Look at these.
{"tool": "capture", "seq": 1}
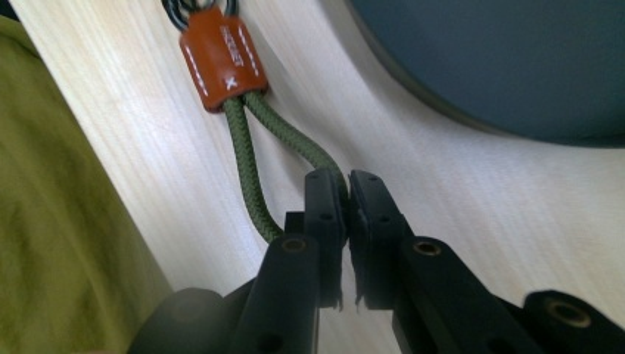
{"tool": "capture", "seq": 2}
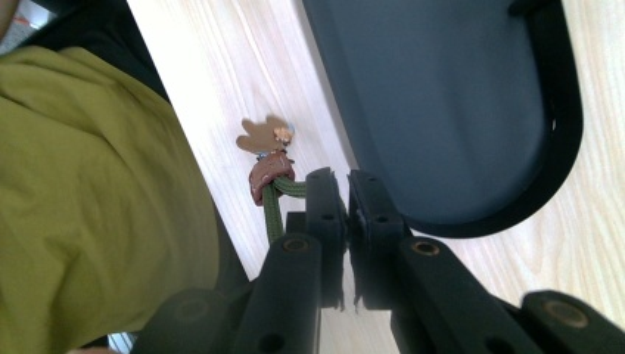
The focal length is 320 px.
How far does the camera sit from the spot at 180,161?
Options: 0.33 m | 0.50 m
0.33 m
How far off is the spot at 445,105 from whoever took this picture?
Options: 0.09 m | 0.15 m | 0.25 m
0.25 m
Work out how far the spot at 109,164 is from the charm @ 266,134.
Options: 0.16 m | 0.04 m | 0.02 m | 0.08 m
0.16 m
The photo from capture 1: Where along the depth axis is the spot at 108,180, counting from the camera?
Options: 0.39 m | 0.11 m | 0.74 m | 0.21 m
0.21 m
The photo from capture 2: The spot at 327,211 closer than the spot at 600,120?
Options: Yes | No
Yes
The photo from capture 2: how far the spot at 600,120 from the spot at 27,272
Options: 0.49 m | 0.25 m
0.49 m
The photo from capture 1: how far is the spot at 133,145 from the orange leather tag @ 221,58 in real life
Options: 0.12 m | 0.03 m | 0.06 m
0.06 m
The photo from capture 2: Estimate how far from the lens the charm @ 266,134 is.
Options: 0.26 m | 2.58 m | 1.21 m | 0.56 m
0.26 m
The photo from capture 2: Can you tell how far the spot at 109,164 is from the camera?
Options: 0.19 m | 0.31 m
0.31 m
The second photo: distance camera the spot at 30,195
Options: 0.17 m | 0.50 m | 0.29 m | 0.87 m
0.29 m
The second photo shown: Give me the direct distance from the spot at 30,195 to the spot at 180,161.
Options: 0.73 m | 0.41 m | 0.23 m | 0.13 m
0.13 m
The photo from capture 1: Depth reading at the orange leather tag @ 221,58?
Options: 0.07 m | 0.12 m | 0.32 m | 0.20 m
0.12 m
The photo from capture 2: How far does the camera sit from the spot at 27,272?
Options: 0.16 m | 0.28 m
0.28 m
